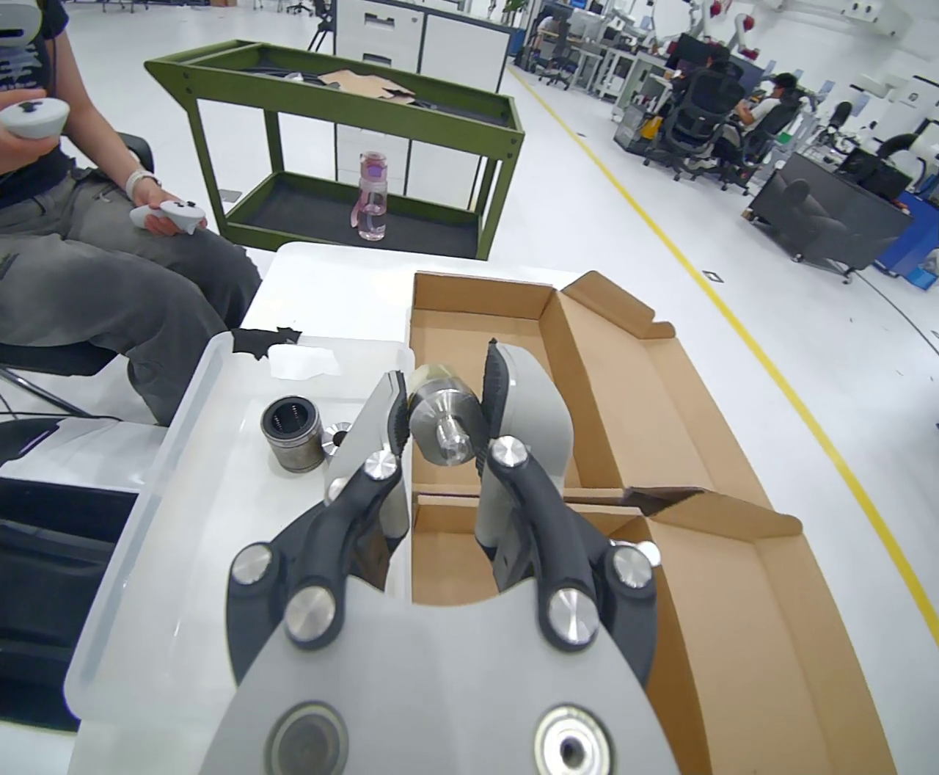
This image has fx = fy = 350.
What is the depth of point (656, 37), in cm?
405.1
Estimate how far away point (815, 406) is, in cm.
149.9
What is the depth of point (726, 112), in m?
2.872
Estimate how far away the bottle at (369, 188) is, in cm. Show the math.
True size ~ 22.1 cm
Endpoints: (366, 240), (372, 152)
Size in pixels = sqrt((372 - 366)**2 + (240 - 152)**2) = 88 px
Distance = focal length * true size / size in pixels = 350 * 22.1 / 88 = 87.9 cm
